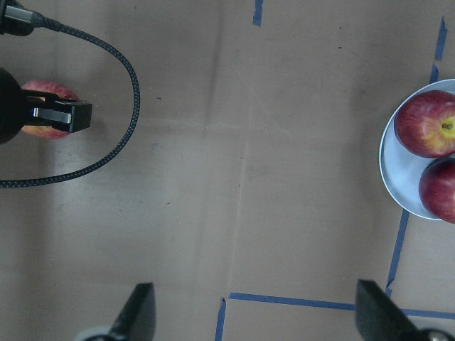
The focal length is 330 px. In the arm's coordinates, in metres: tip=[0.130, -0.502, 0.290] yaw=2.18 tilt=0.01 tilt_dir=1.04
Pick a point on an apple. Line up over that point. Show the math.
Apple: pixel (425, 118)
Going straight down, the gripper lands at: (237, 187)
Error right in the image: about 0.210 m
Error up in the image: about 0.085 m
Image right, in the arm's axes = (cos(yaw), sin(yaw)) = (cos(2.18), sin(2.18)) = (-0.572, 0.820)
Image up, in the arm's axes = (-sin(yaw), cos(yaw)) = (-0.820, -0.572)
Move = error right * image right + error up * image up = 0.210 * (-0.572, 0.820) + 0.085 * (-0.820, -0.572) = (-0.190, 0.124) m
Target = tip + move = (0.130, -0.502) + (-0.190, 0.124) = (-0.060, -0.378) m
Distance to move = sqrt((-0.190)^2 + 0.124^2) = 0.227 m
Lined up before moving (within 0.02 m)? 0.227 >= 0.02, so no
